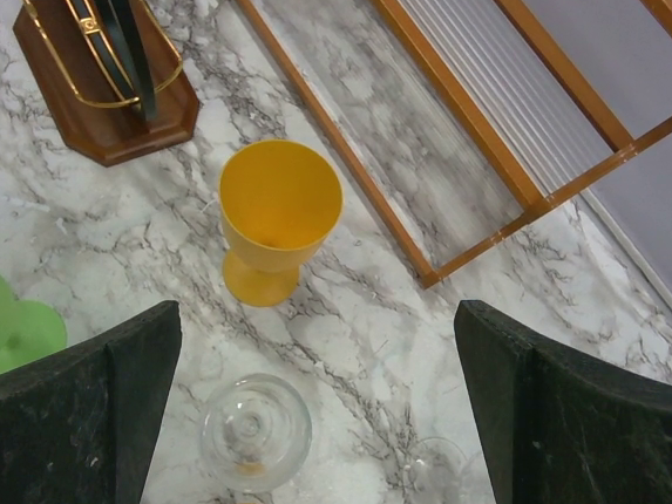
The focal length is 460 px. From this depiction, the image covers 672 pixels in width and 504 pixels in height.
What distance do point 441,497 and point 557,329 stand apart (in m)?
0.224

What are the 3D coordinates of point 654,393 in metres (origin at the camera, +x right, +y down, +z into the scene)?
(0.050, 0.022, 0.072)

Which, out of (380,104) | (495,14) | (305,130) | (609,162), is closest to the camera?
(609,162)

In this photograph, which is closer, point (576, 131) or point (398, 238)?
point (576, 131)

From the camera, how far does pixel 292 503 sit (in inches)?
15.61

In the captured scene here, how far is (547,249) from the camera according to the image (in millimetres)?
548

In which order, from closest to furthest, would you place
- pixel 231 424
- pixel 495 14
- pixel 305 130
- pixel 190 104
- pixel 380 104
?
pixel 231 424 → pixel 495 14 → pixel 190 104 → pixel 305 130 → pixel 380 104

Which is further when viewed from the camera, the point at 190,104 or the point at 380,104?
the point at 380,104

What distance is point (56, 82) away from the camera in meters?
0.459

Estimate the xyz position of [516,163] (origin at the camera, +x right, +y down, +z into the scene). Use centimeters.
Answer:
(14.7, -7.2, 37.4)

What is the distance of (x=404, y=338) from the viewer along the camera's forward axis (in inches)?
18.44

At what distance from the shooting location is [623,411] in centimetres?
6.4

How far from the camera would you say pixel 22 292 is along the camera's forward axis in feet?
1.318

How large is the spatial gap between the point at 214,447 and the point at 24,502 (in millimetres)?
352

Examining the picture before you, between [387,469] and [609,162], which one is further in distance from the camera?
[387,469]

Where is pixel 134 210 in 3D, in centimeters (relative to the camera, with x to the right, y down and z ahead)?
(-19.6, -4.0, 44.8)

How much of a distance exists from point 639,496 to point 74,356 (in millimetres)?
104

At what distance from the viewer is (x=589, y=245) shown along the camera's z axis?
0.565 meters

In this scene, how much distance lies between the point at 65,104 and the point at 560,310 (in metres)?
0.570

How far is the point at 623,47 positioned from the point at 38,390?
540mm

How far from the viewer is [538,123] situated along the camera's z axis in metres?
0.408

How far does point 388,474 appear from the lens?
422 mm

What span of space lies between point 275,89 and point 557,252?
1.265 feet
